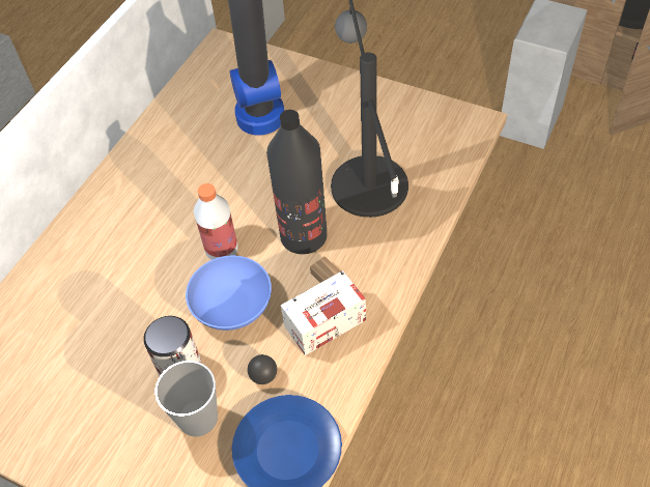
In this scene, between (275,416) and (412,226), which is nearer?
(275,416)

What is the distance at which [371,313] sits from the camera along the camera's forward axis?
4.665 ft

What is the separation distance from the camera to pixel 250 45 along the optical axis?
148.6 cm

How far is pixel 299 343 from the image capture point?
1.37 m

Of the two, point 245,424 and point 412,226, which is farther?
point 412,226

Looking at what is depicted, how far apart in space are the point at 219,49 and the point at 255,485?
3.330ft

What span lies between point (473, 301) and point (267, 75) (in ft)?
3.88

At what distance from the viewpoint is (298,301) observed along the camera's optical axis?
1.36 metres

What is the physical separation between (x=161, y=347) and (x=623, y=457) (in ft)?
4.77

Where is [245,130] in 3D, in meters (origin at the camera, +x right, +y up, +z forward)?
(-0.163, 0.232, 1.679)

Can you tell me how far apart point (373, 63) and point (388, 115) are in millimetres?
384

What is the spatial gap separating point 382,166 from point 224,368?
508 millimetres

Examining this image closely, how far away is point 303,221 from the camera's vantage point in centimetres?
142.3

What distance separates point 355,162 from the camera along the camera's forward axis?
160.9 centimetres

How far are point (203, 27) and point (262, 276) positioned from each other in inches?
27.66

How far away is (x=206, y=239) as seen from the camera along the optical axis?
4.769 feet

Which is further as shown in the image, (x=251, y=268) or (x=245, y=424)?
(x=251, y=268)

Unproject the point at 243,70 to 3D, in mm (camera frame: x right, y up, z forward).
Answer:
(-155, 328, 1559)

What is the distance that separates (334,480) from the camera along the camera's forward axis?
2199 mm

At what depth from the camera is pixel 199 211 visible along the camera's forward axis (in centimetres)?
140.6

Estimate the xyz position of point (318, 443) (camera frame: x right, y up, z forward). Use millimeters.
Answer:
(-10, -313, 1283)
